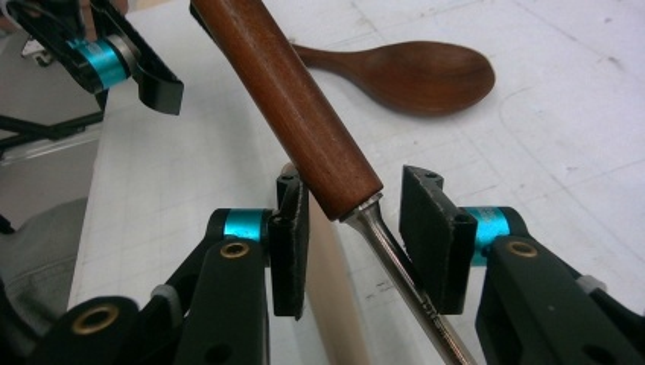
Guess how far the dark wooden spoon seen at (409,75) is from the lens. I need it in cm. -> 24.2 centimetres
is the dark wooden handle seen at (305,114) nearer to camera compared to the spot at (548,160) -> Yes
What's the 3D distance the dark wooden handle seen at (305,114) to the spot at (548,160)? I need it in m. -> 0.168 metres
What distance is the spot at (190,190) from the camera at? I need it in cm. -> 21.5 centimetres
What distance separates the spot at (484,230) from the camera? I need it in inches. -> 3.0 inches
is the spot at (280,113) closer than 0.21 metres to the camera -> Yes
